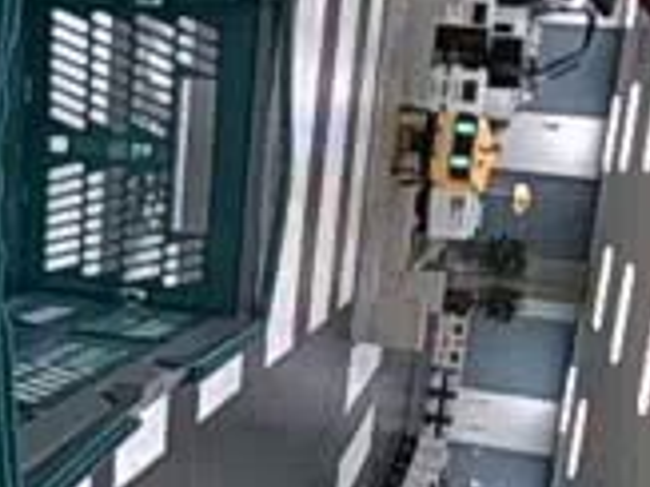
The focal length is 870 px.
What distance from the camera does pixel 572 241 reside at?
11.257 metres

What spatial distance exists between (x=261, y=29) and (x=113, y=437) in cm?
25.8

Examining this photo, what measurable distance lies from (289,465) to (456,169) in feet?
9.830

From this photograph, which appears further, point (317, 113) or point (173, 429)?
point (317, 113)

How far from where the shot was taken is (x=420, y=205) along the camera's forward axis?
9126mm

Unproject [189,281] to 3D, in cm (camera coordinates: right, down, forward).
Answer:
(-8.1, 2.3, 51.6)

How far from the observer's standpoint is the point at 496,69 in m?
9.322

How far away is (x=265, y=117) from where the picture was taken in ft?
1.616

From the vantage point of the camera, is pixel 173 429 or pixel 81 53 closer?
pixel 81 53

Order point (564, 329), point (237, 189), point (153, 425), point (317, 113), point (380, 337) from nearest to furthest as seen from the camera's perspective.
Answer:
point (237, 189), point (153, 425), point (317, 113), point (380, 337), point (564, 329)

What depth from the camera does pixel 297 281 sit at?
461.1cm

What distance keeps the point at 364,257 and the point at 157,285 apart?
6.167 metres

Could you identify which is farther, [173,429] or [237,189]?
[173,429]

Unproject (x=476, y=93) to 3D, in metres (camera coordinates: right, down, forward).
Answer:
(1.524, -1.492, 8.989)

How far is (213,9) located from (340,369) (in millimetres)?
6014

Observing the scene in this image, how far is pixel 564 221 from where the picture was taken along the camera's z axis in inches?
446.65

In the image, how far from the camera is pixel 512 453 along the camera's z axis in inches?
448.16

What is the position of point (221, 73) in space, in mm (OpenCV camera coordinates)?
(-59, -95, 499)

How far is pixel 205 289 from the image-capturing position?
19.98 inches

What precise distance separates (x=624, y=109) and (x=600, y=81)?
73.1cm

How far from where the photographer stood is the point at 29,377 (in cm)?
36.2

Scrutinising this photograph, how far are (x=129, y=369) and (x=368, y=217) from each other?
6219mm

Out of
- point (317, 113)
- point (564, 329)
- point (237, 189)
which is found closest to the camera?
point (237, 189)
